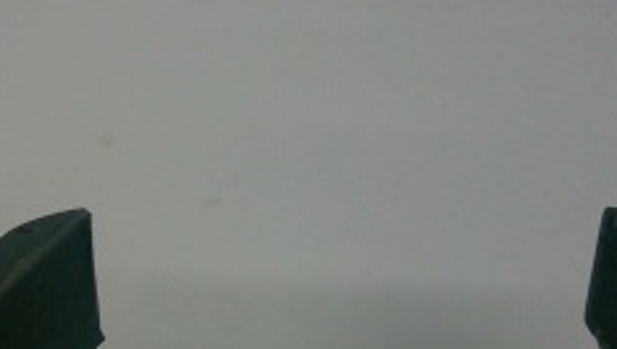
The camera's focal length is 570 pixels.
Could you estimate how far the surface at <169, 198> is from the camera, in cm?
I'd estimate 21 centimetres.

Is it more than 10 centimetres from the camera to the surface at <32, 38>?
yes

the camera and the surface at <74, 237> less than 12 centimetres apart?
yes

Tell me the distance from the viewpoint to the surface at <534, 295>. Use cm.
17 centimetres, roughly.

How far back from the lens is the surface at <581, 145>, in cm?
That's 21 centimetres.

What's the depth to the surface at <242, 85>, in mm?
I'd estimate 244 millimetres.

